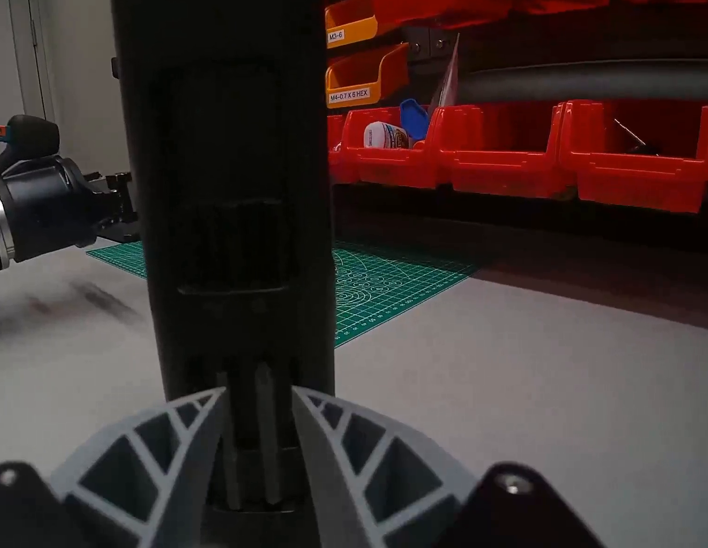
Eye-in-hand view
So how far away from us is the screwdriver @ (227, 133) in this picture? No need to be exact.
It's roughly 10 cm from the lens.
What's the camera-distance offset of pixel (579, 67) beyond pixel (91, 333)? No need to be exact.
Depth difference is 16 cm.
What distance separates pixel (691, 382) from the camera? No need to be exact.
Pixel (691, 382) sits about 26 cm away.
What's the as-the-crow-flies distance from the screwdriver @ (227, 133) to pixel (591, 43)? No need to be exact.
roughly 50 cm
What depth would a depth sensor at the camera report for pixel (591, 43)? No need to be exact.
It's about 46 cm away.
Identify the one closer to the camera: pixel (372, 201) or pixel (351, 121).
Pixel (351, 121) is the nearer one.
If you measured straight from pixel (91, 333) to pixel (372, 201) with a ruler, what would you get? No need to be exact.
They're about 54 cm apart.
